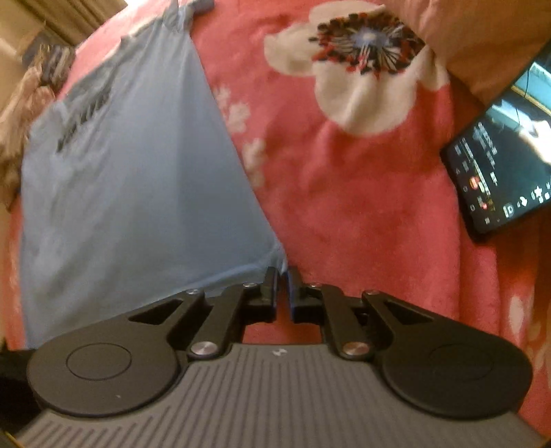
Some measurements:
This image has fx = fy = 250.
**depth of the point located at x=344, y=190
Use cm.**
The point located at x=344, y=190 is at a depth of 16.7 cm.

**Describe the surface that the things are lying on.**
Red fabric with a floral print

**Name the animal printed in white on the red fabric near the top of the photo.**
The white print near the top of the red fabric is a flower, not an animal.

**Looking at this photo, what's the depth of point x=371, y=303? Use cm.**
Point x=371, y=303 is at a depth of 7.8 cm.

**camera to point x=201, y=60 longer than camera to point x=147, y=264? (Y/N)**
Y

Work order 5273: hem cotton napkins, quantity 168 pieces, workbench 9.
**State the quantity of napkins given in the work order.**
The work order gives a quantity of 168 pieces.

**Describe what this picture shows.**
A black two-fingered gripper pinches the edge of a grey-blue cloth lying on red floral fabric, with a dark-screened device that looks like a phone at the right.

